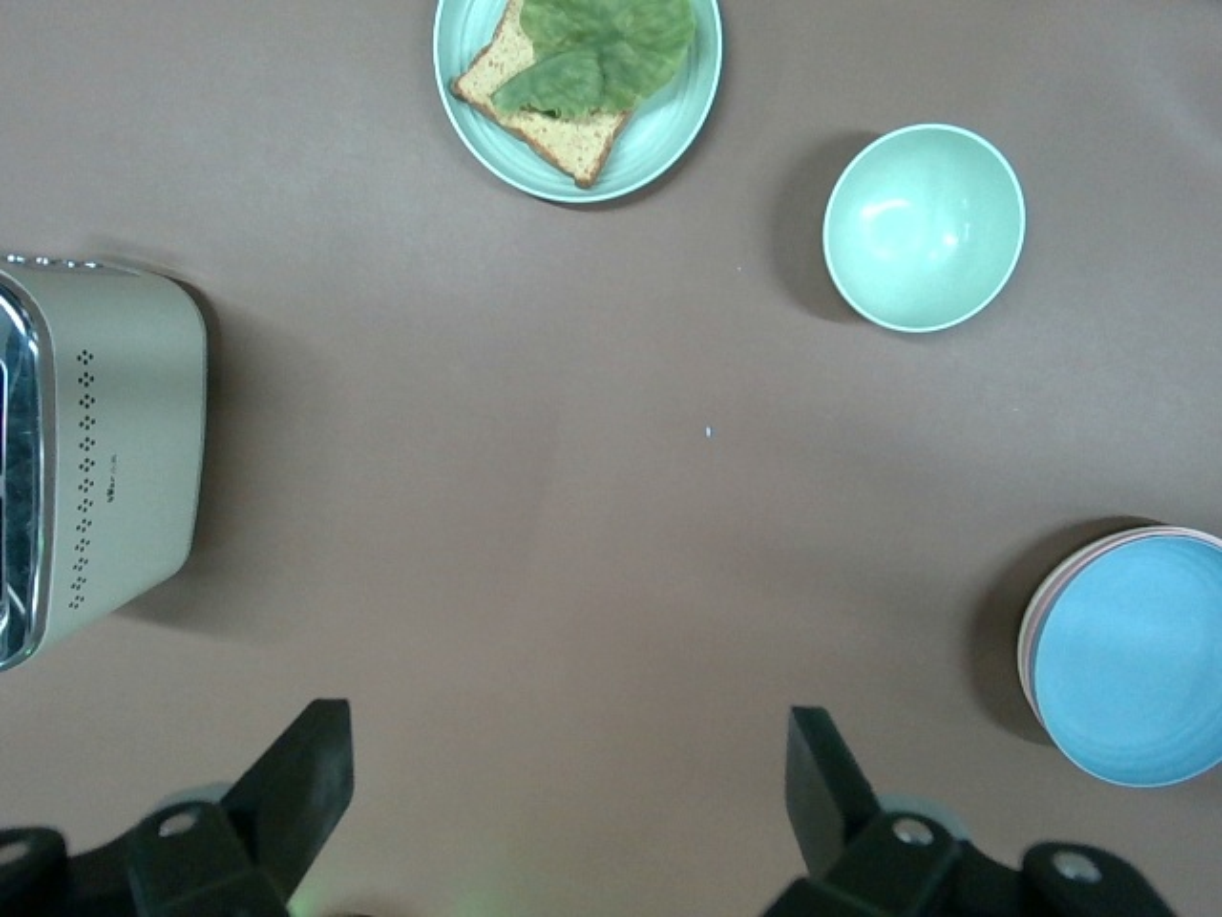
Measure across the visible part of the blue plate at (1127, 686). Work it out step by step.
True span ~ 19.5 cm
Opposite edges: (1127, 543), (1127, 784)
Apparent span = 784 - 543 = 241 px
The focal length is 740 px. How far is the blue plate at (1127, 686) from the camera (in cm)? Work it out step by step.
Depth = focal length * true span / apparent span = 740 * 19.5 / 241 = 59.9 cm
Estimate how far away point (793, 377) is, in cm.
56.8
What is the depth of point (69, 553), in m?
0.452
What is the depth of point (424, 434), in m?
0.585
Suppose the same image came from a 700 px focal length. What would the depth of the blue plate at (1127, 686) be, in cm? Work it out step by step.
Depth = focal length * true span / apparent span = 700 * 19.5 / 241 = 56.6 cm
